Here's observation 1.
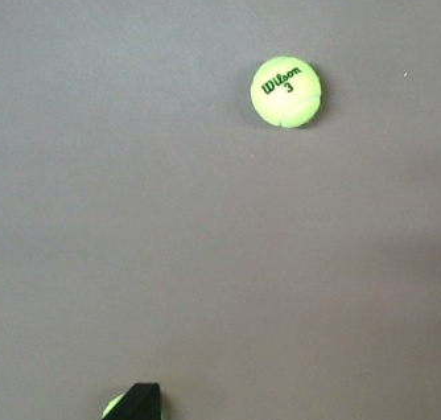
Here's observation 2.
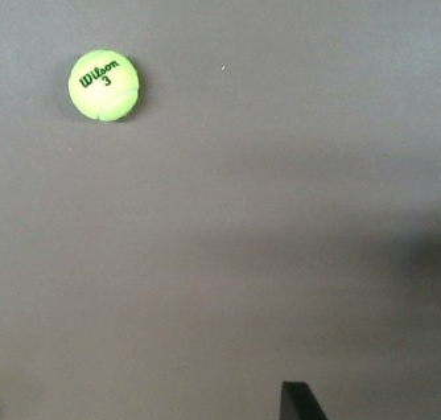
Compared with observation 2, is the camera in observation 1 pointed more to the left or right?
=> left
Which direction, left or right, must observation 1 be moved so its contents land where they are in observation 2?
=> left
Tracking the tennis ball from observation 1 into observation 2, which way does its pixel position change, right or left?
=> left
